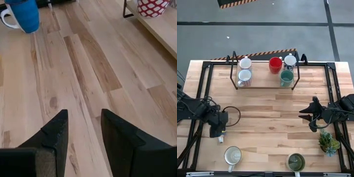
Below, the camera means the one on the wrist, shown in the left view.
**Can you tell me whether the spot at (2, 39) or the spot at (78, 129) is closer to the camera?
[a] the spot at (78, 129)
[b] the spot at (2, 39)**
[a] the spot at (78, 129)

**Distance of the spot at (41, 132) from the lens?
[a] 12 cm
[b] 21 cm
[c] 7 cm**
[c] 7 cm

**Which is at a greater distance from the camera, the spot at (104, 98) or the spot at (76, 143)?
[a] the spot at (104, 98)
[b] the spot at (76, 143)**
[a] the spot at (104, 98)

